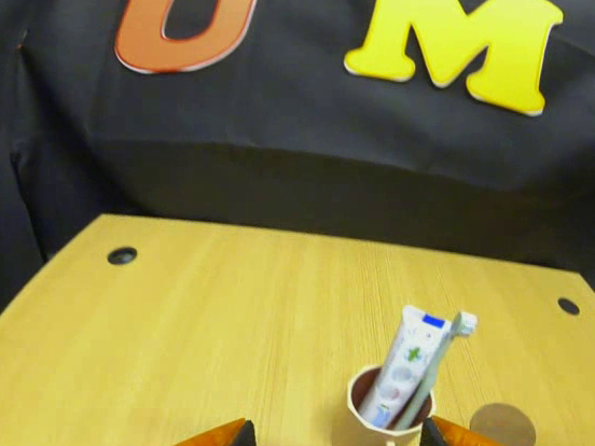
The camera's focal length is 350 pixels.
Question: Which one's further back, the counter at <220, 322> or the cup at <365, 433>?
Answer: The counter

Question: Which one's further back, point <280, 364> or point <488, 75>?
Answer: Point <488, 75>

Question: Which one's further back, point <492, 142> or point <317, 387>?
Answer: Point <492, 142>

